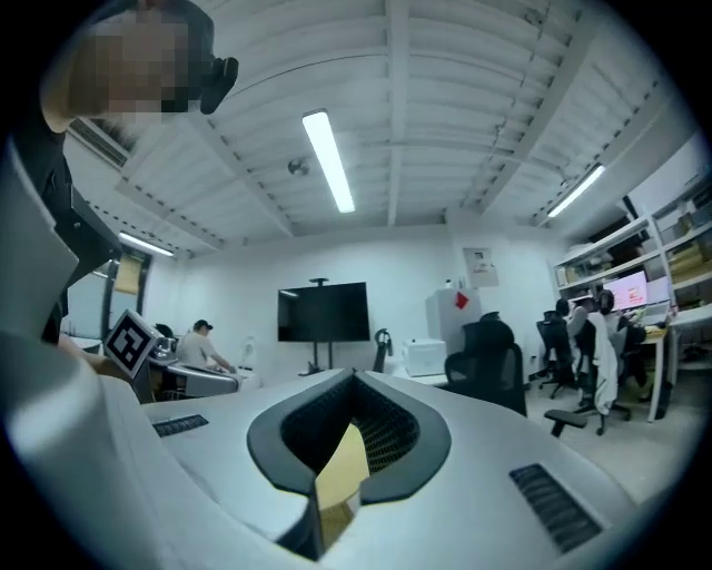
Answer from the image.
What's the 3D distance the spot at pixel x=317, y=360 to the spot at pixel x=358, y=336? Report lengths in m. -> 0.99
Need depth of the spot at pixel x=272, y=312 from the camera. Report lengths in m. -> 3.69
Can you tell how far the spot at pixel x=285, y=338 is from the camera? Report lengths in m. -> 2.89
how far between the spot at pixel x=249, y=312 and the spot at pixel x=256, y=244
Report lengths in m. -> 1.89
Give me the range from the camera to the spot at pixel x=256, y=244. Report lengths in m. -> 4.29
